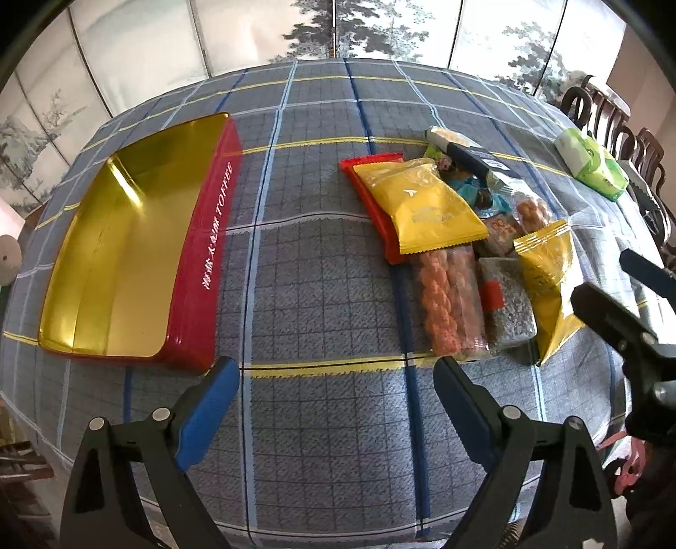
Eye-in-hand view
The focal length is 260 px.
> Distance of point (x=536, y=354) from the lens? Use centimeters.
Close to 14.9 centimeters.
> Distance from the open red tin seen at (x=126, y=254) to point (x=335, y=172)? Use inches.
My estimate is 8.5 inches.
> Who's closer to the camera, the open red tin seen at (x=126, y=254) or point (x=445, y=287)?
Closer: point (x=445, y=287)
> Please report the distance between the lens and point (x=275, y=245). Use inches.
That's 7.4 inches.
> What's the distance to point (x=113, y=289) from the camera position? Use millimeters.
I'd say 175 millimeters.
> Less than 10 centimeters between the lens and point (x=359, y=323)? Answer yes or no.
no
